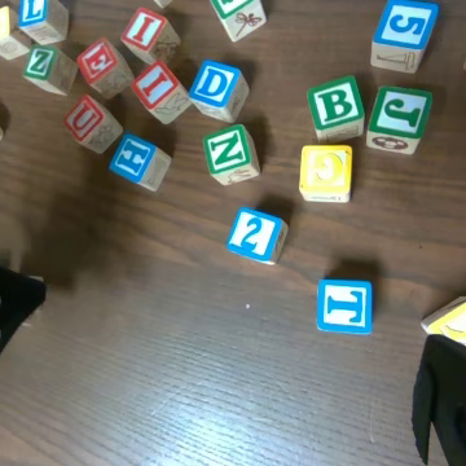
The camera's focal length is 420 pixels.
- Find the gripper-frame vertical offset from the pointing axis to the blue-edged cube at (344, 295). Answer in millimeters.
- Down 66 mm
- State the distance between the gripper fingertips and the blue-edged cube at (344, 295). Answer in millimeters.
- Around 176 mm
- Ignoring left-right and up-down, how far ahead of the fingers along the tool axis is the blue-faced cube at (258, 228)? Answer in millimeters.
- Around 175 mm
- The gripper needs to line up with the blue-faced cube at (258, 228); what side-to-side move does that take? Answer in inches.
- Right 1.6 in
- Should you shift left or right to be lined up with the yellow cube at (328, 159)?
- Right
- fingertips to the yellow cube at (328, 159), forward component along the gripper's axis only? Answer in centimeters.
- Around 18.3 cm
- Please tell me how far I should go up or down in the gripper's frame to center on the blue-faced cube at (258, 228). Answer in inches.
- Down 1.6 in
